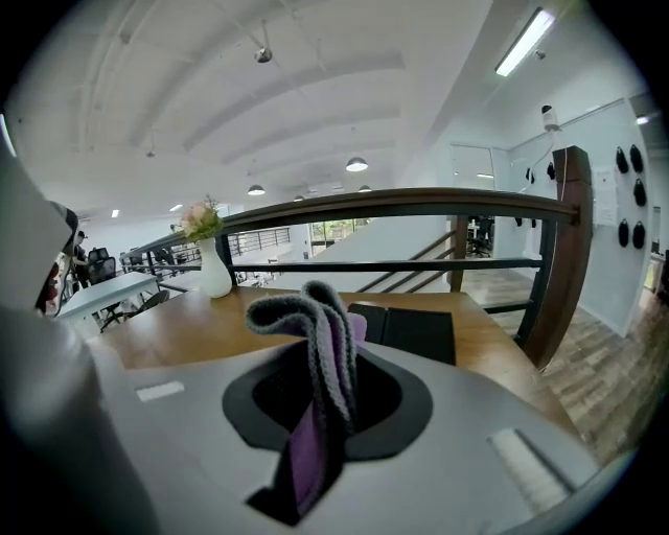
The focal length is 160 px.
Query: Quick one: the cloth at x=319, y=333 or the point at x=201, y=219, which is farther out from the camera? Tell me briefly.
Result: The point at x=201, y=219, by depth.
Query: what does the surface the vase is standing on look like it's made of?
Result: It looks like it's made of wood.
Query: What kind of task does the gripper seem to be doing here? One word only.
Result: Grasping
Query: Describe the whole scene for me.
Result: A wide-angle view from a gripper shows a folded grey and purple cloth in front of a wooden surface, with a white vase of flowers and a flat black item on it. Behind that is a dark railing, with a bright open office beyond it under a white ceiling with hanging lamps. On the right there's a pale wall with dark objects mounted on it and a wood-look floor.
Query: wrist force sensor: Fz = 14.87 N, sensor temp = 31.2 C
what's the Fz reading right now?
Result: Fz is reading 14.87 N.
